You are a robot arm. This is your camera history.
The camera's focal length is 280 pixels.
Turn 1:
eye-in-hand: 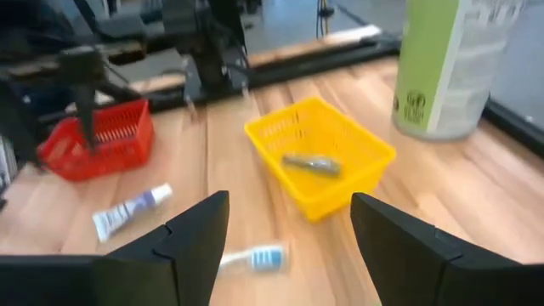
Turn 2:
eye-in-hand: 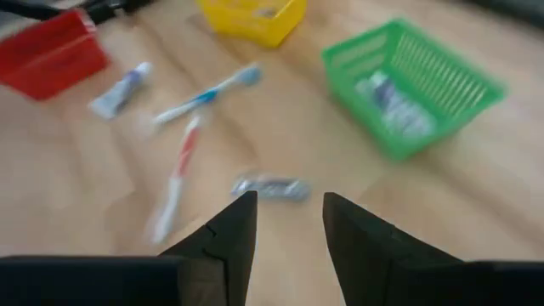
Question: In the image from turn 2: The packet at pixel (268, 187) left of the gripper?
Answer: Yes

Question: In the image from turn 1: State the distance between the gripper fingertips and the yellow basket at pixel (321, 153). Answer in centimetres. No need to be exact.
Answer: Around 28 cm

